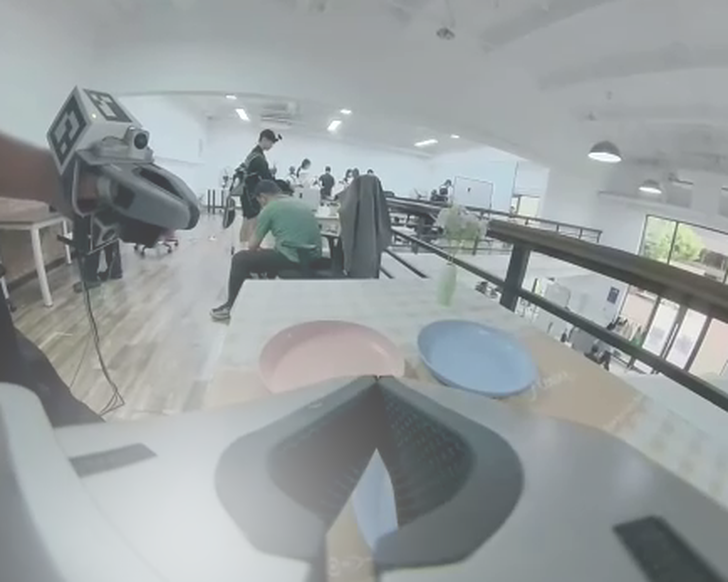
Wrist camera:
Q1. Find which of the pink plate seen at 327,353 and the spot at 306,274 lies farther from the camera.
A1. spot at 306,274

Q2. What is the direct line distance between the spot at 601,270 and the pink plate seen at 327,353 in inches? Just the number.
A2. 28.8

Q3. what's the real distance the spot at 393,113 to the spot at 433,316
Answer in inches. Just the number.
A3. 137.2

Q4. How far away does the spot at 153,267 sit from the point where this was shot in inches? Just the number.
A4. 102.2

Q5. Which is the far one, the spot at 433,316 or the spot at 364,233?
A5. spot at 364,233

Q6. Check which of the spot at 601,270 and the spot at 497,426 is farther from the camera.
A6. spot at 601,270

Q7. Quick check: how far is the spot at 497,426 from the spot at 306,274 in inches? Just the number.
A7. 64.9

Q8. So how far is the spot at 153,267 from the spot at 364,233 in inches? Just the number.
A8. 109.2

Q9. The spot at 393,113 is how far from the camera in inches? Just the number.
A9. 119.0

